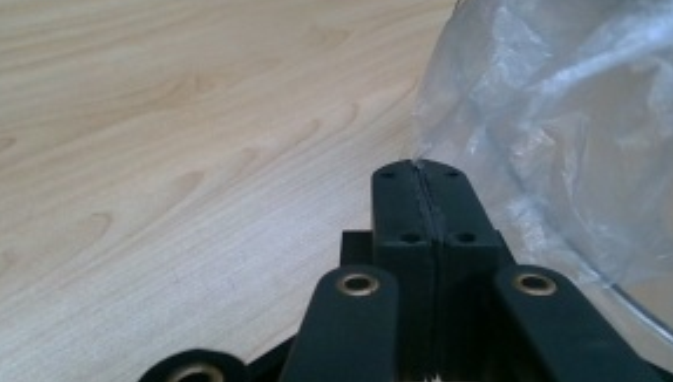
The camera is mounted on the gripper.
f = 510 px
Q: How far is the surface at <359, 319> from me, looking through this camera? Use a full sentence.
A: The surface at <359, 319> has a depth from the camera of 6.5 centimetres.
Q: Report the depth value at the surface at <158, 228>. Tell me briefly.
A: The depth of the surface at <158, 228> is 25.6 centimetres.
Q: Which has the larger depth value, the surface at <85, 26> or the surface at <418, 17>? Use a full sentence.
A: Of the surface at <85, 26> and the surface at <418, 17>, the more distant from the viewpoint is the surface at <418, 17>.
Q: Assess if the surface at <139, 270> is at a larger distance from the camera than the surface at <366, 162>.
A: No.
Q: From where this photo was taken, how far away is the surface at <80, 294>? Use a full sentence.
A: From the lens, the surface at <80, 294> is about 23.0 centimetres away.
